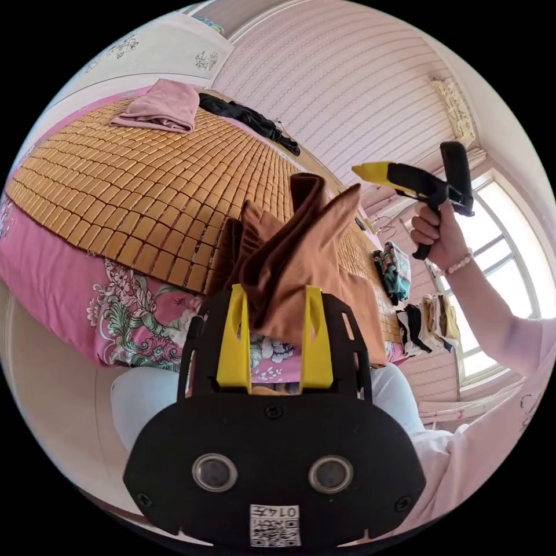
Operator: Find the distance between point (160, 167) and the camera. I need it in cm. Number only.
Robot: 21.5
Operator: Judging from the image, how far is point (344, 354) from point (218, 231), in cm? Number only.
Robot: 25.6
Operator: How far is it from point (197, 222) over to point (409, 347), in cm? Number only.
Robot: 105.8
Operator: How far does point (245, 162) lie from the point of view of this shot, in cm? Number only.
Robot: 42.1
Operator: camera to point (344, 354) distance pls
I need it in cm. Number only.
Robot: 7.1
